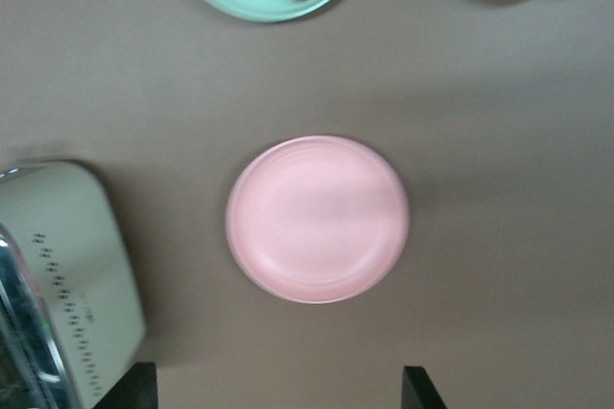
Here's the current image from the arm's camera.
Tell me the width of the plate @ (317, 220) in the real world. No need to be exact. approx. 21 cm
What's the 3D distance the toaster @ (52, 318) to the plate @ (317, 220)? No need to be exact. approx. 28 cm
